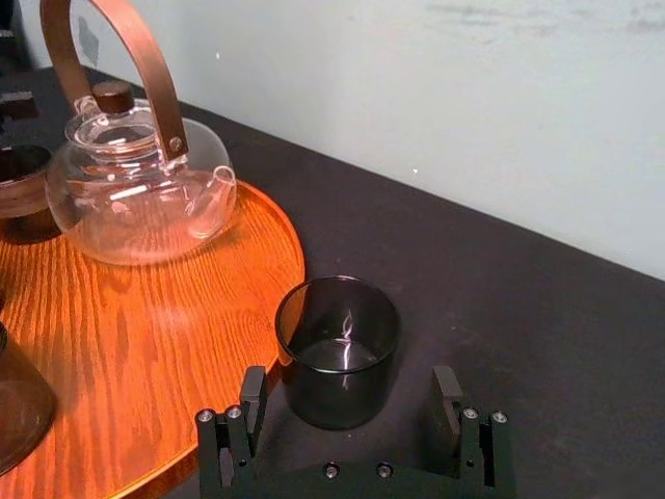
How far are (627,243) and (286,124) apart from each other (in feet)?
1.198

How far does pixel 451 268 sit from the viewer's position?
0.326 metres

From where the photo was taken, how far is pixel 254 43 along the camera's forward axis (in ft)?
1.487

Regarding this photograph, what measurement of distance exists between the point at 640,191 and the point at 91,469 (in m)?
0.386

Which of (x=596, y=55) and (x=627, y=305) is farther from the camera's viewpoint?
(x=627, y=305)

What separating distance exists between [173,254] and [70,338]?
0.087 meters

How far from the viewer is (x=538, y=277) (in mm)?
317

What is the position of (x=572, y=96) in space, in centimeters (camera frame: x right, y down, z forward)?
(16.7, -11.3, 28.6)

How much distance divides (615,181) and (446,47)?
16.4 cm

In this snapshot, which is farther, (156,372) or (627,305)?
(627,305)

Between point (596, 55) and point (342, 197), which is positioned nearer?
point (596, 55)

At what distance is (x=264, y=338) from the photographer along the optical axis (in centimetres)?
27.1

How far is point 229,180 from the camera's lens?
0.271 m

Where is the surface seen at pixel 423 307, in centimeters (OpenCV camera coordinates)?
(6.4, 3.7, 29.5)

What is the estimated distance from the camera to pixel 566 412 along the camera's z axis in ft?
0.767

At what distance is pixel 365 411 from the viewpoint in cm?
22.1

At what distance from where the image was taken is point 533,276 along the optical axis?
1.044 ft

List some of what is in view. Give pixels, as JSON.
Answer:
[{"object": "glass", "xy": [339, 347]}]
